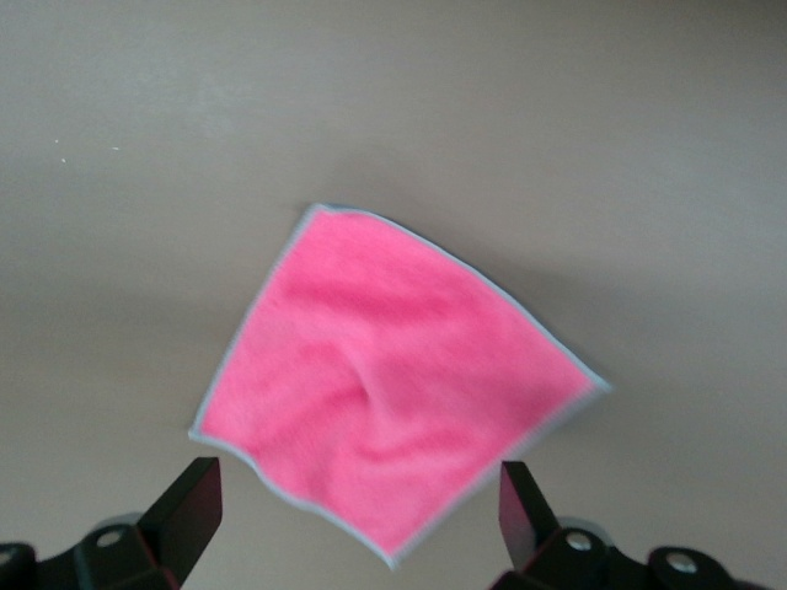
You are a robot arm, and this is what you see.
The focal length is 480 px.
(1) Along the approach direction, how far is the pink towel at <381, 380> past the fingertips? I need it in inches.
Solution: 7.3 in
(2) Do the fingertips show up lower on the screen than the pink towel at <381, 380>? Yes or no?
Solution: Yes
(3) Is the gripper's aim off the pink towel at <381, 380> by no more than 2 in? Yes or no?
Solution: Yes
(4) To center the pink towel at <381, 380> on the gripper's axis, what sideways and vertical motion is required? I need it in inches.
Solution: 0.1 in to the right, then 0.9 in down
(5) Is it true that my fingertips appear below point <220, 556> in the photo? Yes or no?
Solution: No
